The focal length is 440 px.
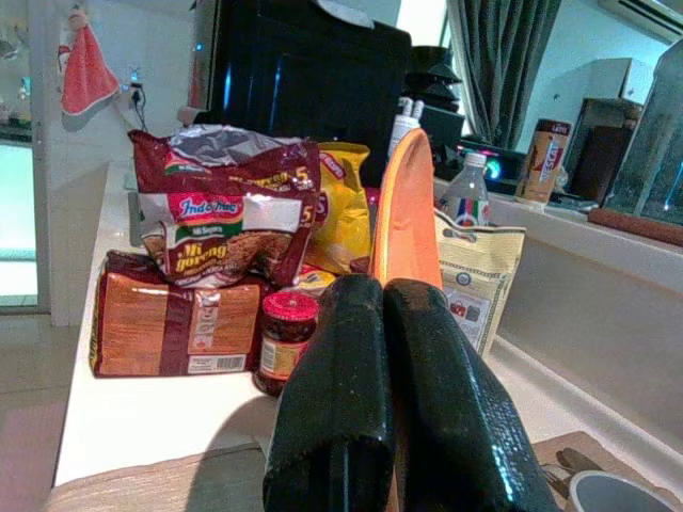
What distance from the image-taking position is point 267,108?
2.015ft

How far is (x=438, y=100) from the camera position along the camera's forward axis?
109.5 centimetres

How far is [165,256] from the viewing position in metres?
0.455

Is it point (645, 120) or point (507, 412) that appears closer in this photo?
point (507, 412)

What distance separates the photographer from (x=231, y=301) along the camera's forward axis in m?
0.481

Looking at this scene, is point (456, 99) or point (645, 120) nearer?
point (645, 120)

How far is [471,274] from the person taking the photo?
0.528 m

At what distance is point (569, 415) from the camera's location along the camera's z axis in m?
0.563

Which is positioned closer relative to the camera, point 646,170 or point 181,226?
point 181,226

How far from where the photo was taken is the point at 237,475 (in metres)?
0.380

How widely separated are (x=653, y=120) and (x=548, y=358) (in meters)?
0.410

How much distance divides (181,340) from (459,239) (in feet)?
1.208

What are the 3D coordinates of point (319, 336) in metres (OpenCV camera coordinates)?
(-0.004, 0.013, 0.072)

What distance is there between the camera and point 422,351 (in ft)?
0.219

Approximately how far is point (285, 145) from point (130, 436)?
13.20 inches

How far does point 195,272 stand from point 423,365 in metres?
0.432

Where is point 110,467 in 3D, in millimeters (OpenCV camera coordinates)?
(-201, 181, 363)
